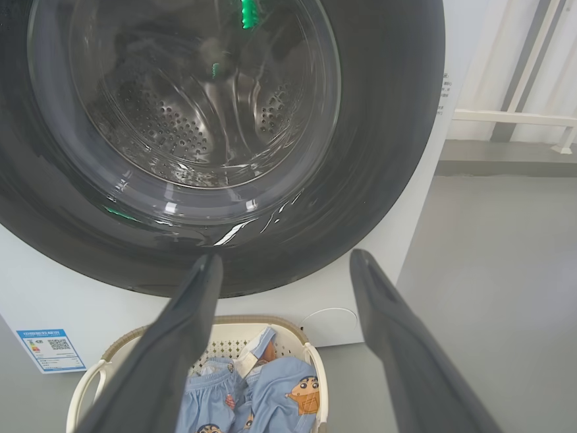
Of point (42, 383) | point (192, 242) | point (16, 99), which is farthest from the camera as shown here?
point (42, 383)

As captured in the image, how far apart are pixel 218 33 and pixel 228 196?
190 mm

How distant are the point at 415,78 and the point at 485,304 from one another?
633 millimetres

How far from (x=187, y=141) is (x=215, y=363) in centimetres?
31.8

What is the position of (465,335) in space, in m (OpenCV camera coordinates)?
(0.360, 0.243, 0.661)

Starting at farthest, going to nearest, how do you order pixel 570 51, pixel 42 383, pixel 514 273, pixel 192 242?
pixel 570 51, pixel 514 273, pixel 42 383, pixel 192 242

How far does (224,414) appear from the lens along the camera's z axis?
0.42 meters

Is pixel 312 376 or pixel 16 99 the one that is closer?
pixel 16 99

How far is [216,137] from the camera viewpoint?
0.40 meters

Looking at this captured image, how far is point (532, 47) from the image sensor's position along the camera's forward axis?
1.19 meters

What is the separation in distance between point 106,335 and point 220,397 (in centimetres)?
20.0

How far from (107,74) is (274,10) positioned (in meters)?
0.19

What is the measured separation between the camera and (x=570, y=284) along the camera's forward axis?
0.80 m

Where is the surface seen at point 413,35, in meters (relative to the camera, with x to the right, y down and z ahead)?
(0.114, -0.164, 0.283)

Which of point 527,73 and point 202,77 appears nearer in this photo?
point 202,77

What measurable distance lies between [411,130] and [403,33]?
9.4 centimetres

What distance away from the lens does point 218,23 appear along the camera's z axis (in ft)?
1.05

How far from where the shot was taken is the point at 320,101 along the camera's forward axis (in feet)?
1.17

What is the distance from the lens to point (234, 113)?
1.252ft

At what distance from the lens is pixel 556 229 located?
1.02 metres

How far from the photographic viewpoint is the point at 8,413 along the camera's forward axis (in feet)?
1.60

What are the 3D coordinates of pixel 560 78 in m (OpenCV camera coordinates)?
(1.117, -0.566, 1.258)

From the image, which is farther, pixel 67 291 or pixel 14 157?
pixel 67 291
